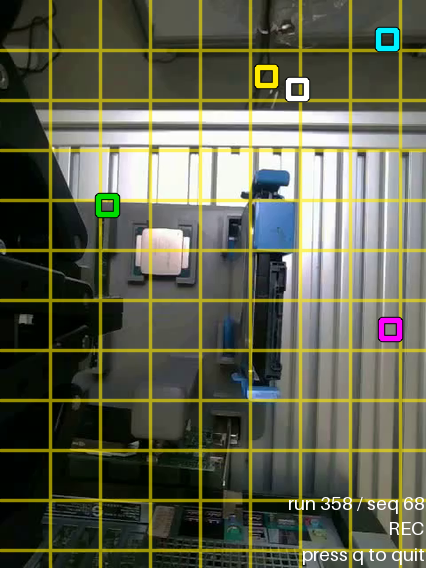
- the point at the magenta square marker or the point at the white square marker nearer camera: the point at the magenta square marker
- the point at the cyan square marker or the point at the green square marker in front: the point at the green square marker
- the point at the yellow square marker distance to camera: 44.5 inches
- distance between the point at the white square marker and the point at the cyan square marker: 11.7 inches
